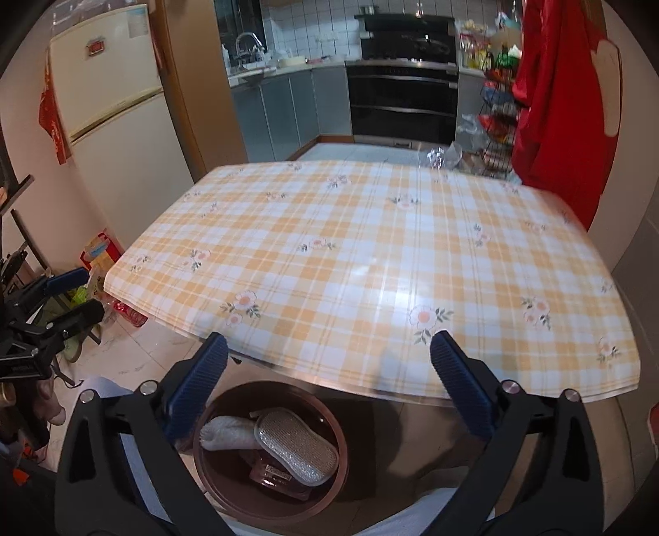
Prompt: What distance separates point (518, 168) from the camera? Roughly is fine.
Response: I'd say 72 cm.

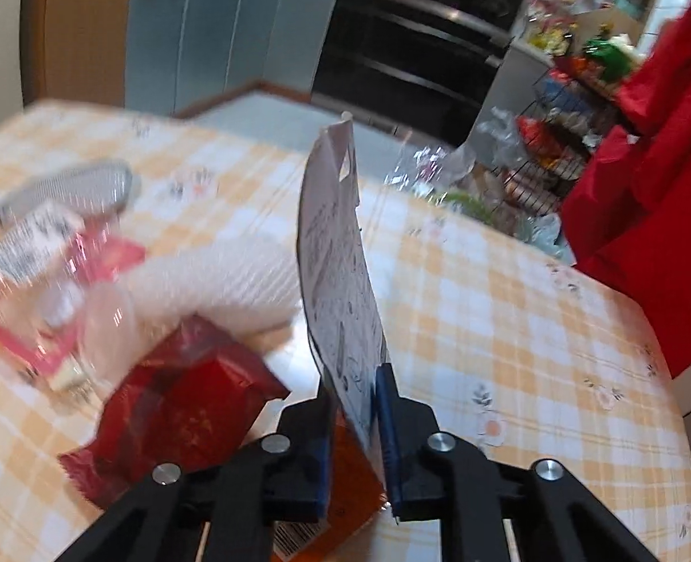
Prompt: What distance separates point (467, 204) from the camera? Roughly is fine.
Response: I'd say 114 cm.

